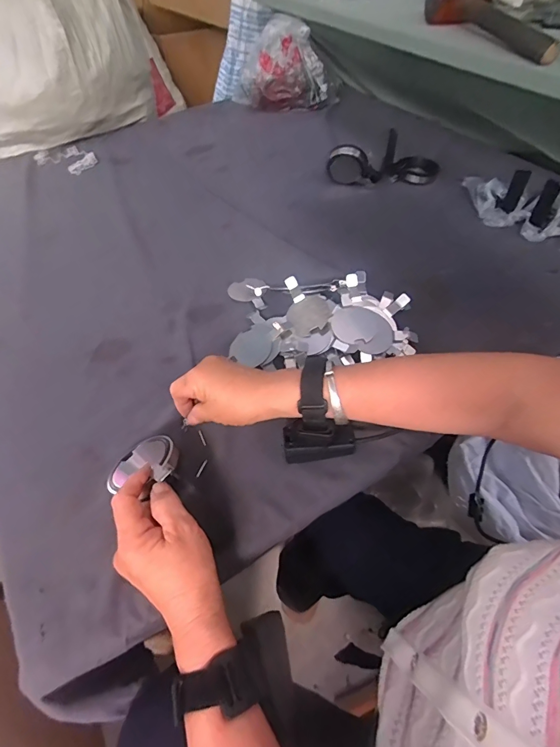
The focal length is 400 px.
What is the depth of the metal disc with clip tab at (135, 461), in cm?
39.1
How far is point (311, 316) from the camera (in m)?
0.505
